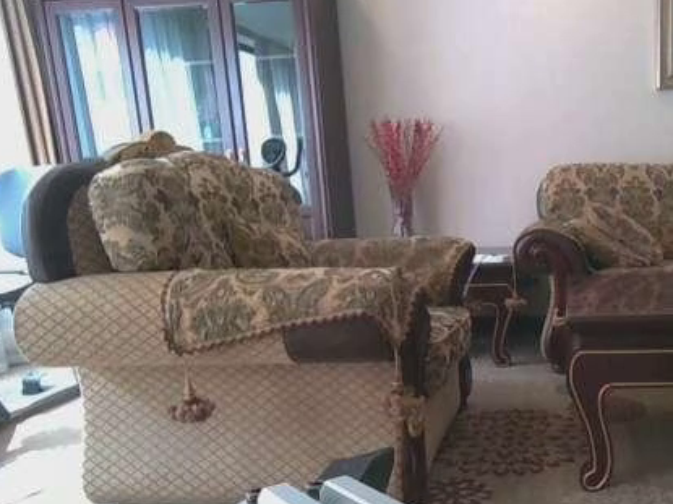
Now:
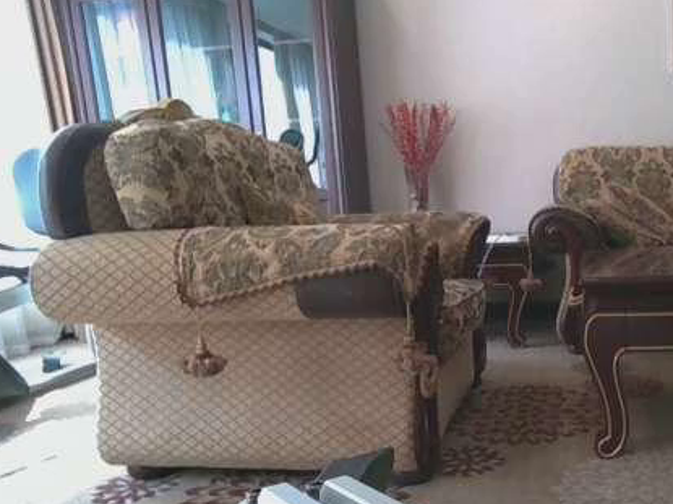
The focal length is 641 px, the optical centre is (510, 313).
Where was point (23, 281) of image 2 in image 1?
[2, 306]
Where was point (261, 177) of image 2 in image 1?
[246, 209]
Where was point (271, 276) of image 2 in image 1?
[259, 323]
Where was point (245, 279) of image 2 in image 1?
[233, 327]
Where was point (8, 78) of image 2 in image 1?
out of view
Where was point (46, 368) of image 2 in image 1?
[26, 391]
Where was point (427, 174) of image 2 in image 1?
[411, 189]
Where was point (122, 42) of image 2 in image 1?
[101, 56]
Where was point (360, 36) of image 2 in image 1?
[344, 50]
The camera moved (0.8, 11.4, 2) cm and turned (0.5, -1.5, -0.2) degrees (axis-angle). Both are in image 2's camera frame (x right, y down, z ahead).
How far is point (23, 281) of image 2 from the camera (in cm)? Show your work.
Same point in image 1: (2, 306)
Lens distortion: small
Corrected for the turn = (2, 306) rotated by (-0.5, 1.5, 0.2) degrees = (29, 310)
Parallax in y = 310 - 281 = 29 px
Pixels from centre = 310 - 313 = -3 px
Depth = (focal length · move down - pixels from centre · move ahead) / parallax = (641 · 11.4 - (-3) · 2) / 29 = (7307.4 - (-6)) / 29 = 7313.4 / 29 = 252.2 cm
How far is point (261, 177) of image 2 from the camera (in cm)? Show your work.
Same point in image 1: (246, 209)
Lens distortion: small
Corrected for the turn = (246, 209) rotated by (-0.5, 1.5, 0.2) degrees = (266, 215)
Parallax in y = 215 - 177 = 38 px
Pixels from centre = 215 - 313 = -98 px
Depth = (focal length · move down - pixels from centre · move ahead) / parallax = (641 · 11.4 - (-98) · 2) / 38 = (7307.4 - (-196)) / 38 = 7503.4 / 38 = 197.5 cm
